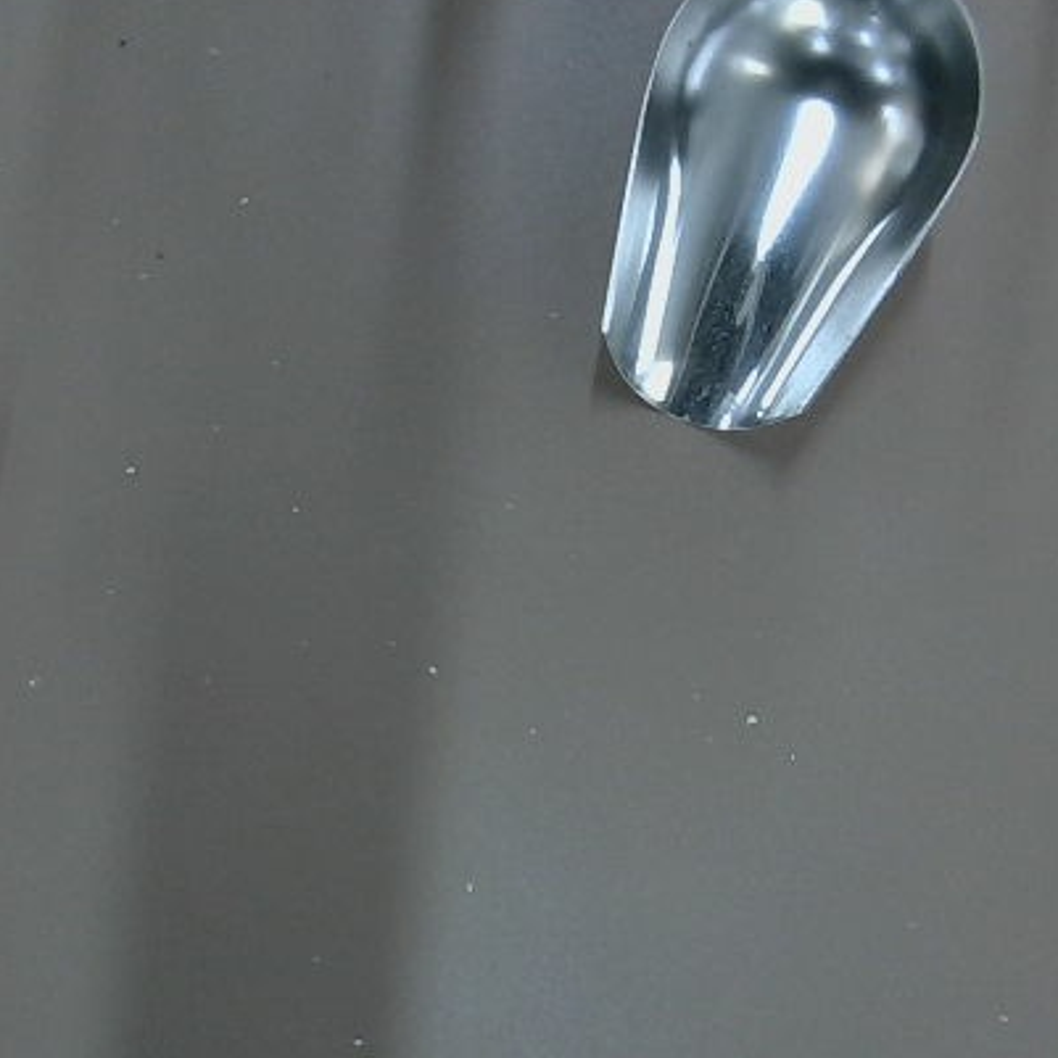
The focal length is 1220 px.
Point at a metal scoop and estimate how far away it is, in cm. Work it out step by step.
Position in the image: (813, 101)
Opposite edges: (645, 110), (952, 187)
Size in the image = √((952 − 645)² + (187 − 110)²) = 317 px
Actual size ≈ 9.4 cm
Distance = focal length × actual size / size in the image = 1220 × 9.4 / 317 = 36.2 cm
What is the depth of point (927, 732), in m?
0.385
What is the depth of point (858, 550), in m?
0.389
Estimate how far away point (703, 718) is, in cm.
38.7
